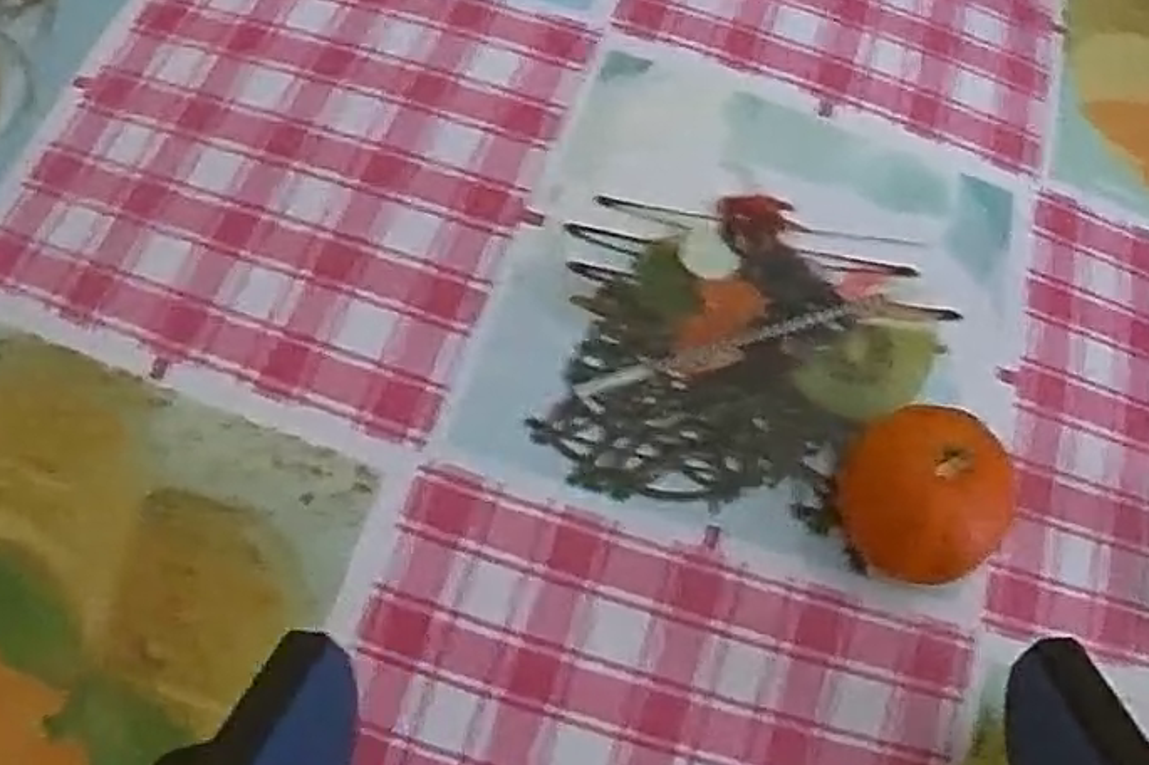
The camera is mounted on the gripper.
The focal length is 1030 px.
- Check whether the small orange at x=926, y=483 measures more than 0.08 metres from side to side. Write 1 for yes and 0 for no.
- 0
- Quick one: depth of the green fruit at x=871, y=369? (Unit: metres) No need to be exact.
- 0.23 metres
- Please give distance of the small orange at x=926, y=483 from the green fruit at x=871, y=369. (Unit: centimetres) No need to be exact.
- 5 centimetres
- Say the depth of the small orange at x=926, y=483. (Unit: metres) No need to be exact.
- 0.19 metres
